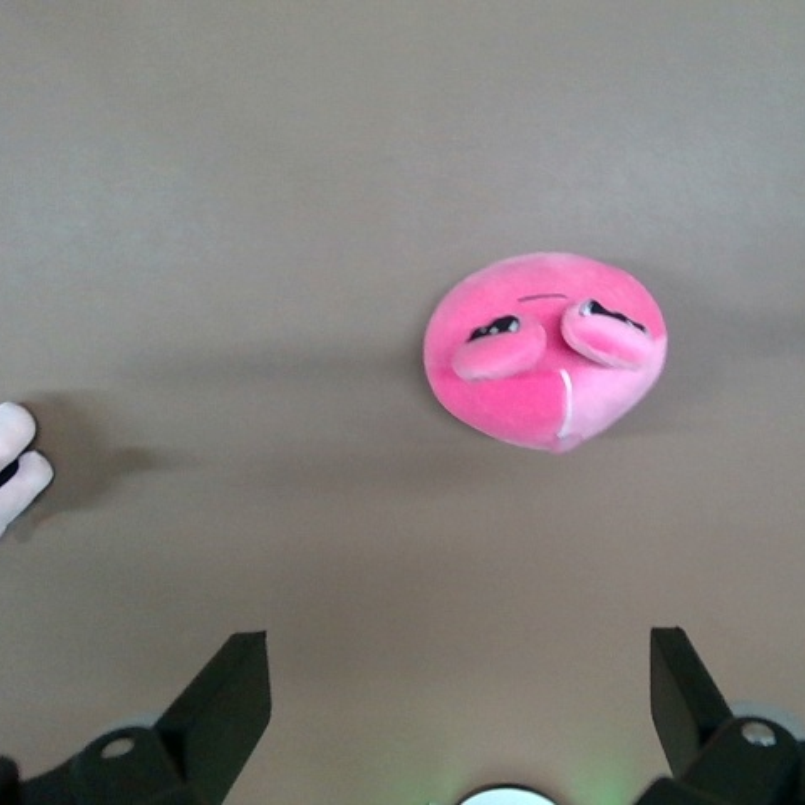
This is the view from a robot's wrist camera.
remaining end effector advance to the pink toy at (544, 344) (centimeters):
25.1
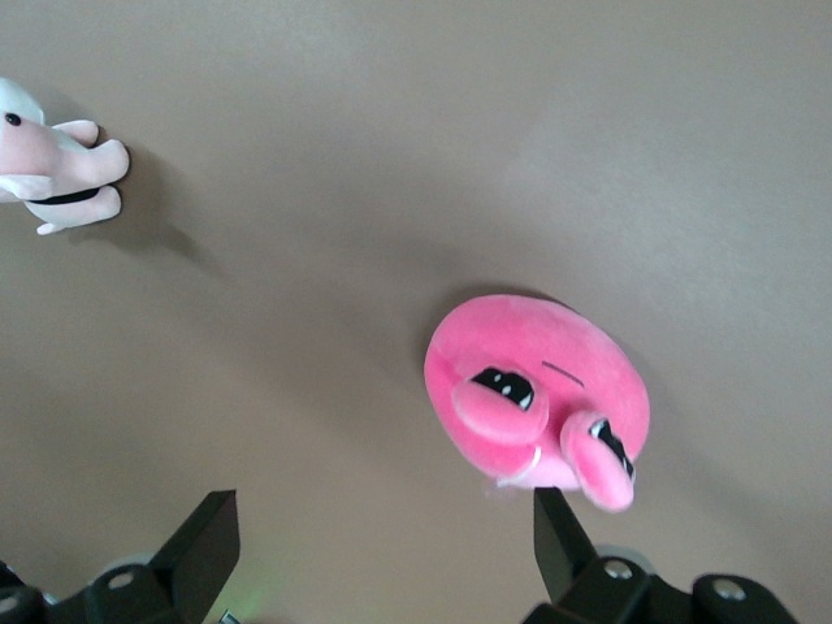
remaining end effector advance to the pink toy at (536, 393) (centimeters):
15.8
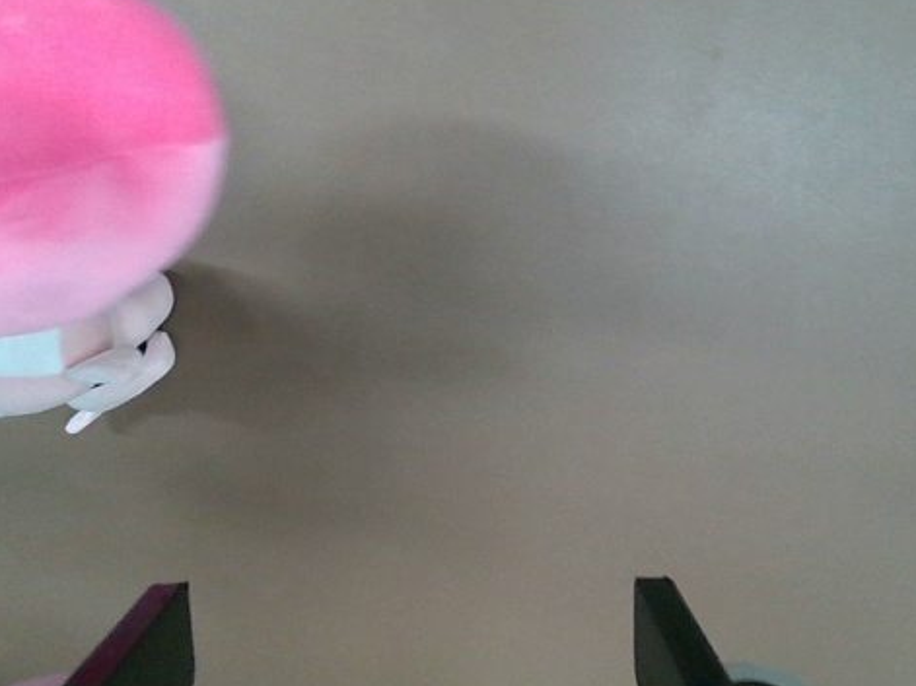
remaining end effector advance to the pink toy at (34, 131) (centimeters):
8.4
